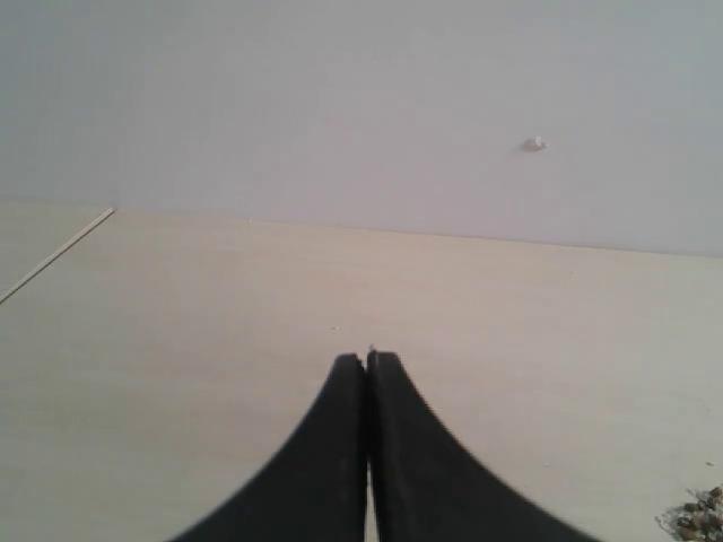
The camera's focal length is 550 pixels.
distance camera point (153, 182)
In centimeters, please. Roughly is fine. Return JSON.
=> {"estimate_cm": 70}
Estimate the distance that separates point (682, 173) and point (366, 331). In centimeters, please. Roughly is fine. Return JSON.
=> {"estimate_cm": 41}
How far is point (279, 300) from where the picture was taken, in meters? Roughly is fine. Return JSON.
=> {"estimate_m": 0.55}
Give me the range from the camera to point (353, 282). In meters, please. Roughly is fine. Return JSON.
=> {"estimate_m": 0.59}
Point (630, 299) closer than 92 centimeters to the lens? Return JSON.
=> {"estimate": true}
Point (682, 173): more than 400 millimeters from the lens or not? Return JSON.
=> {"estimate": true}
